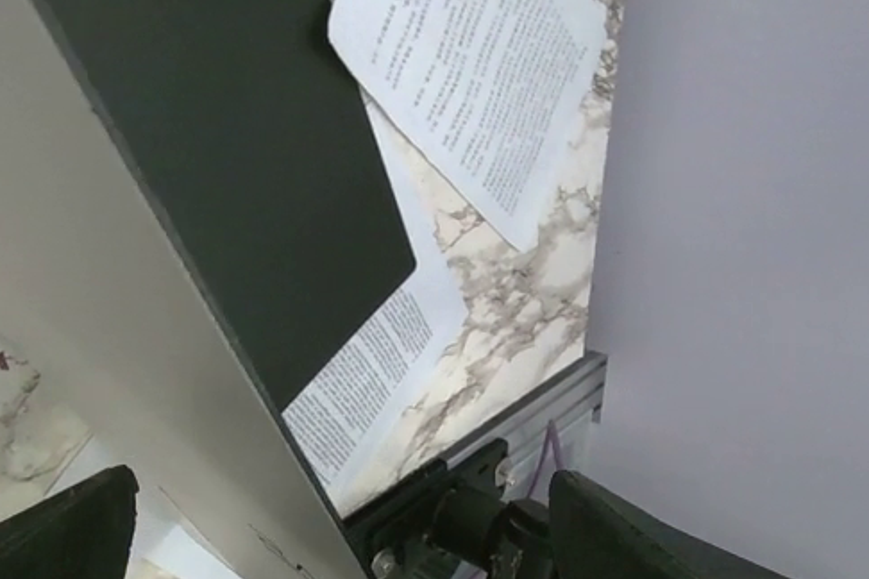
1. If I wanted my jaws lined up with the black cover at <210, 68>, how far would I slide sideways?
left: 2.9 inches
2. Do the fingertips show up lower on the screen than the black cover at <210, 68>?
yes
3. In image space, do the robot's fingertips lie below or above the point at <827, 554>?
above
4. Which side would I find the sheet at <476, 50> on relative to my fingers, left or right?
right
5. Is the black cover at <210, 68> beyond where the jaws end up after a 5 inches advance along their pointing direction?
yes
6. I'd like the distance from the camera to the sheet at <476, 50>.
about 19.5 inches
